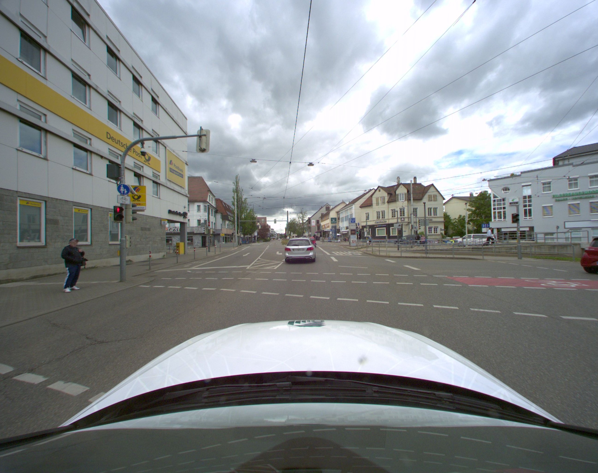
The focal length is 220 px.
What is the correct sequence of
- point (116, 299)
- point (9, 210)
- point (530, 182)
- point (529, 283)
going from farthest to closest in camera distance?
point (530, 182) → point (9, 210) → point (529, 283) → point (116, 299)

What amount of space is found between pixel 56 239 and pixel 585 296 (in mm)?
18631

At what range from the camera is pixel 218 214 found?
190 ft

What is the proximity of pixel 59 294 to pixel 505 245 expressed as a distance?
27.2 metres

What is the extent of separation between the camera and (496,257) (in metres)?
14.0

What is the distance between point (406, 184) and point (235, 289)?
50.3 metres

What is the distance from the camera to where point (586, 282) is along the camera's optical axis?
22.6 ft

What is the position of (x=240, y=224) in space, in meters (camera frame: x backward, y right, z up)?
(-59.90, -16.78, 2.85)

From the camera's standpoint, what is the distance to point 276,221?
53.6m

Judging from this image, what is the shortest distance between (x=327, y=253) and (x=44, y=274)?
17.0 metres

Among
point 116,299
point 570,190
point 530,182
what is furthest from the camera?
point 530,182

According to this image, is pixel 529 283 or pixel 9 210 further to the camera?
pixel 9 210

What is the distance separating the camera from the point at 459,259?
13.8 m

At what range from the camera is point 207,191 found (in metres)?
48.6

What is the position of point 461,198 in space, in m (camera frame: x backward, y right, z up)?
(-53.05, 37.67, 8.47)

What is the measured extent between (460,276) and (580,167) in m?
36.9

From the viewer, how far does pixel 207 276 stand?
30.2ft

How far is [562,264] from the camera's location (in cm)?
1092

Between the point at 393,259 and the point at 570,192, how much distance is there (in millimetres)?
32991

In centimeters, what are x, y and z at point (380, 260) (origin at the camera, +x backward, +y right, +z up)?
(-1383, 477, -154)

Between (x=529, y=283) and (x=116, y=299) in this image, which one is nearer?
(x=116, y=299)

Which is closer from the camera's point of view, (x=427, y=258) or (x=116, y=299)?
(x=116, y=299)

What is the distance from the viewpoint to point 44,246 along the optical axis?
9.58m
